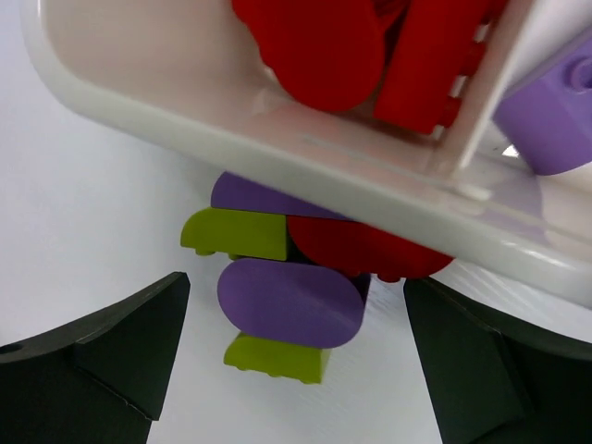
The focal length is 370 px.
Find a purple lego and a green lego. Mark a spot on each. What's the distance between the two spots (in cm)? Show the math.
Purple lego: pixel (301, 304), depth ≈ 14.7 cm
Green lego: pixel (276, 358), depth ≈ 16.1 cm
Gap across the image ≈ 2.9 cm
Depth gap = 16.1 - 14.7 = 1.4 cm
Distance = √(gap across the image² + depth gap²) = √(2.9² + 1.4²) = 3.2 cm
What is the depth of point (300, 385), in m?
0.202
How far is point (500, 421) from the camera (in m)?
0.079
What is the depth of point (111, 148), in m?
0.184
